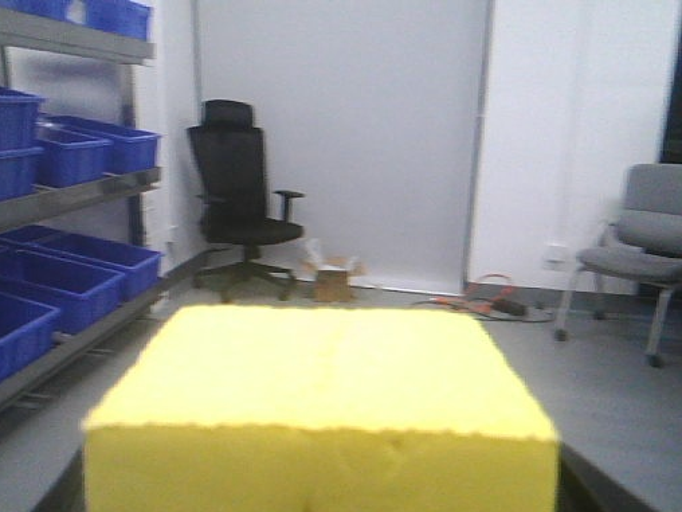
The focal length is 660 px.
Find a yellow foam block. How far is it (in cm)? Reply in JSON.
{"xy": [318, 445], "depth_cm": 7.2}
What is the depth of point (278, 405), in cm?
7.6
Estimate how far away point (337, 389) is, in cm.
8.0
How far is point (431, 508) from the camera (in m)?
0.074
